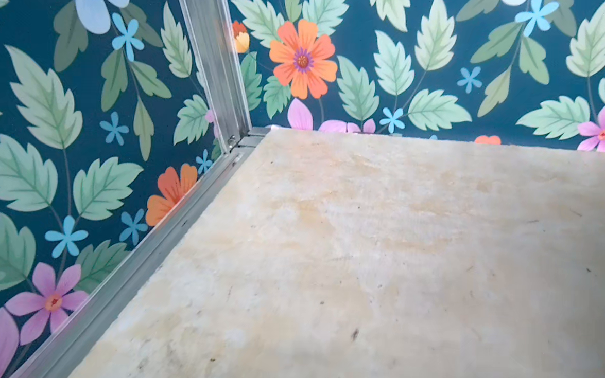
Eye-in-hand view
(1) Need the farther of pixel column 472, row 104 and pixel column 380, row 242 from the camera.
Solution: Pixel column 472, row 104
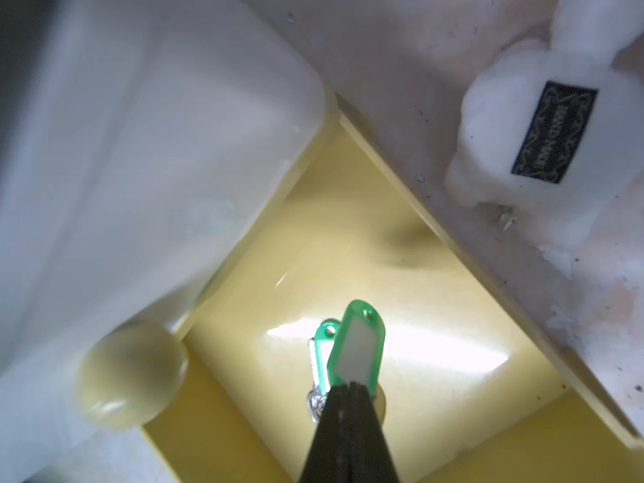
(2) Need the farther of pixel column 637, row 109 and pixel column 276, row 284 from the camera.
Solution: Pixel column 276, row 284
